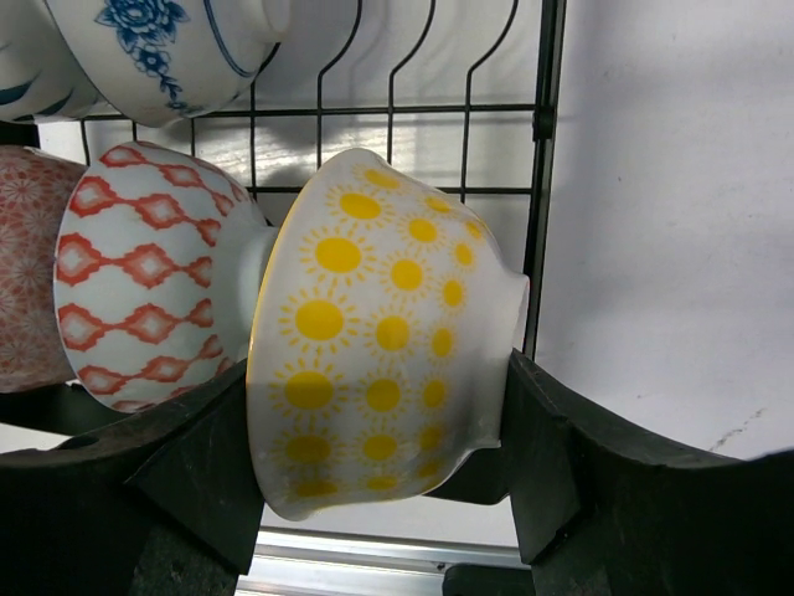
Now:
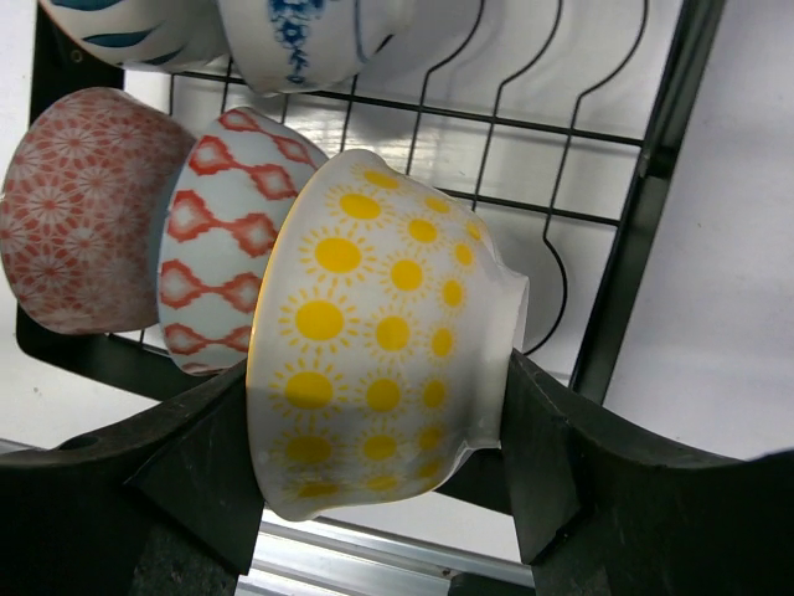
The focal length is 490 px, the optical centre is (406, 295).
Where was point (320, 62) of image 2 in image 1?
[194, 84]
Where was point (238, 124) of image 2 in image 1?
[121, 160]
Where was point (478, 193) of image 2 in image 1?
hidden
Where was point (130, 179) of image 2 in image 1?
[32, 231]
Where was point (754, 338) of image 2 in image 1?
[695, 283]
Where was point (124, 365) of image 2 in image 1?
[86, 412]
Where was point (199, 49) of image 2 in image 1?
[88, 91]
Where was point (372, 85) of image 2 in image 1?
[277, 96]
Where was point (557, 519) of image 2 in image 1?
on the gripper
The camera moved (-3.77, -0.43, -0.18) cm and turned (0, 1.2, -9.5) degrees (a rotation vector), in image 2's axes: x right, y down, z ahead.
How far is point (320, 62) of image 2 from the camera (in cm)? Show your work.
Match in image 1: (194, 84)
Lens distortion: small
Without the rotation = (194, 84) rotated by (0, -1.2, 9.5) degrees = (220, 49)
Shift in x = 220 - 320 = -100 px
Pixels from centre = 220 - 406 = -186 px
Depth = (focal length * move right - pixels from centre * move ahead) / shift = (490 * (-3.77) - (-186) * (-0.18)) / (-100) = (-1847.3 - 33.48) / (-100) = -1880.78 / (-100) = 18.8 cm
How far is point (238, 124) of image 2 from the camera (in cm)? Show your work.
Match in image 1: (121, 160)
Lens distortion: small
Without the rotation = (121, 160) rotated by (0, -1.2, 9.5) degrees = (134, 112)
Shift in x = 134 - 238 = -104 px
Pixels from centre = 134 - 406 = -272 px
Depth = (focal length * move right - pixels from centre * move ahead) / shift = (490 * (-3.77) - (-272) * (-0.18)) / (-104) = (-1847.3 - 48.96) / (-104) = -1896.26 / (-104) = 18.2 cm
